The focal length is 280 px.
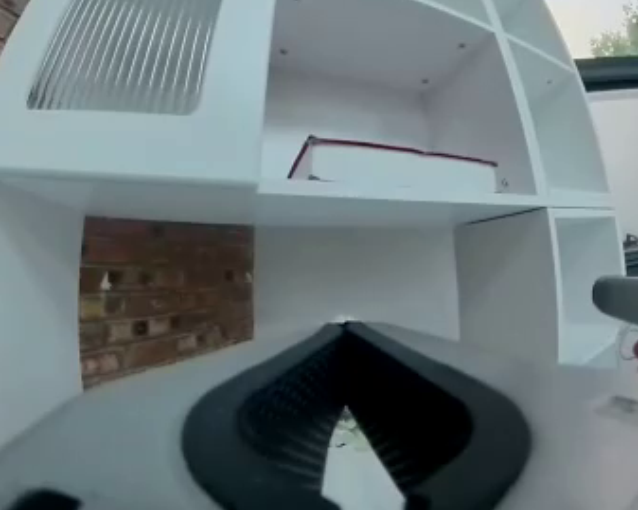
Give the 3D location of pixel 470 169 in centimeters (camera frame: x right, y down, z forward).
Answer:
(20.0, -10.6, 33.5)

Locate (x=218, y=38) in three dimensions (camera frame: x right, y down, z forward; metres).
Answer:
(-0.102, -0.204, 0.219)

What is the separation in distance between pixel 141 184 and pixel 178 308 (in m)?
0.59

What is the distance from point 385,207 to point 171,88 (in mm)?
258

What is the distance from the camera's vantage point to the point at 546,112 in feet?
1.73

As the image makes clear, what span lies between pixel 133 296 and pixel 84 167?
503 mm

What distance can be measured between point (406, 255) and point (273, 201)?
71.1 centimetres

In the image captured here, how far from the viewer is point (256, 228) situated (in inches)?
41.00

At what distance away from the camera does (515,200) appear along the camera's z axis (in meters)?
0.33

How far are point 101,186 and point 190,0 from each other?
0.724ft

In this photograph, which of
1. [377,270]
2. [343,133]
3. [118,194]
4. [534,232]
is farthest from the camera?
[377,270]

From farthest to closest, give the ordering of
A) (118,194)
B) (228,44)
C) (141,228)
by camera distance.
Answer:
(141,228) → (118,194) → (228,44)

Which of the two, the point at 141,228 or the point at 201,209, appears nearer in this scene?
the point at 201,209

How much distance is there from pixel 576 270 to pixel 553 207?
29.9 cm

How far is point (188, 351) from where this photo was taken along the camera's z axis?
30.14 inches

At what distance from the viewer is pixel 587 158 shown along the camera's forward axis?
0.45 metres

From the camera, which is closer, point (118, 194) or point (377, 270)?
point (118, 194)

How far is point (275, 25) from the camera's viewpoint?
37.2cm

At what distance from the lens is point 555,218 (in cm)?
36.4

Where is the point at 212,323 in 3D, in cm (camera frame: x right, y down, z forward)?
(-31.4, 21.1, 85.3)

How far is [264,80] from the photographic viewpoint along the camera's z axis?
23.2 cm

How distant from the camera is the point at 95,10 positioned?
0.637ft
